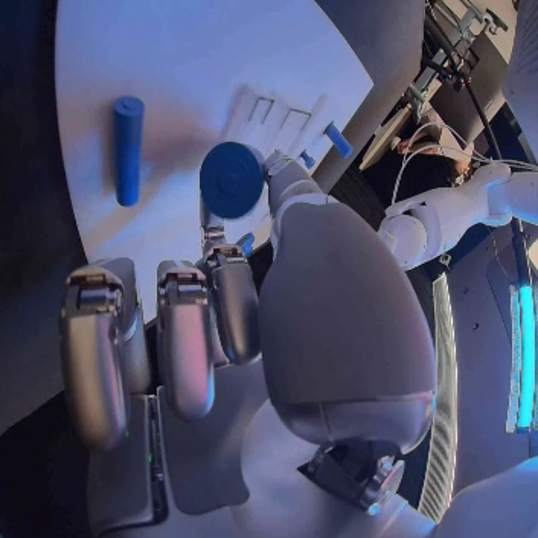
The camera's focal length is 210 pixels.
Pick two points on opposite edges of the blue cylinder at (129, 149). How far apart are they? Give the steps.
True size ≈ 4.6 cm
Endpoints: (129, 96), (129, 204)
Size in the image = 204 - 96 = 108 px
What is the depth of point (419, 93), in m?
0.972
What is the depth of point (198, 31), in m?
0.079
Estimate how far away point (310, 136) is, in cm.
25.3
